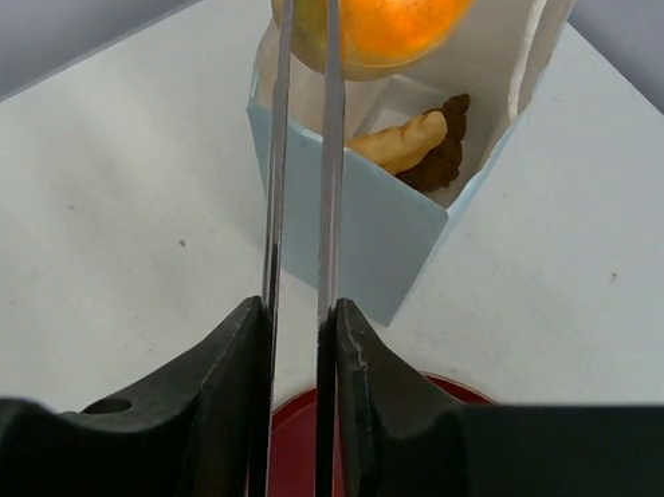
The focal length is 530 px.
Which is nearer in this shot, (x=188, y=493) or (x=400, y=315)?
(x=188, y=493)

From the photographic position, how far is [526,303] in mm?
487

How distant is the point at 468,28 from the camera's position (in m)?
0.404

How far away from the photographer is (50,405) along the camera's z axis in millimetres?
451

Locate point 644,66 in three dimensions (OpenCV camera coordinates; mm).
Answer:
(329, -192, 556)

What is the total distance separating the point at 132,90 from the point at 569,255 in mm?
477

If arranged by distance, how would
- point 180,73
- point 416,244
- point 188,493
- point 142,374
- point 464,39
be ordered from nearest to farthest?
point 188,493 < point 416,244 < point 464,39 < point 142,374 < point 180,73

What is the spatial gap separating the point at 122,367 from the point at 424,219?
1.103 feet

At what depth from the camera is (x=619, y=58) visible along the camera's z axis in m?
0.574

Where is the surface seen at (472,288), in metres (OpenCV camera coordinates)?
(0.131, 0.038, 0.491)

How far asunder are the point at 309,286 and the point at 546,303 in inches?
8.66

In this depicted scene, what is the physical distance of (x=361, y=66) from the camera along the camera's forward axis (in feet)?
0.605

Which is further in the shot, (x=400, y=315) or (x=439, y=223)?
(x=400, y=315)

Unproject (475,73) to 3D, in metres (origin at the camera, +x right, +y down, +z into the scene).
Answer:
(0.117, -0.144, 0.432)

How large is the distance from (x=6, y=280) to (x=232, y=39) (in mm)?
342

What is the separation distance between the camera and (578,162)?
1.758 feet

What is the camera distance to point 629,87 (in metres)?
0.566

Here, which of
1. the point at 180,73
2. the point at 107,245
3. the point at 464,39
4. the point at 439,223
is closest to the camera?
the point at 439,223

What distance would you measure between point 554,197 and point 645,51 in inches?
7.41

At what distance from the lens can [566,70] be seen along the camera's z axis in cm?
57.3

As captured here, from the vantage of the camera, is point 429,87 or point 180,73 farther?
point 180,73

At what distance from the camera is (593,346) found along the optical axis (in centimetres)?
47.5

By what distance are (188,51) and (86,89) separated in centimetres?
11.6
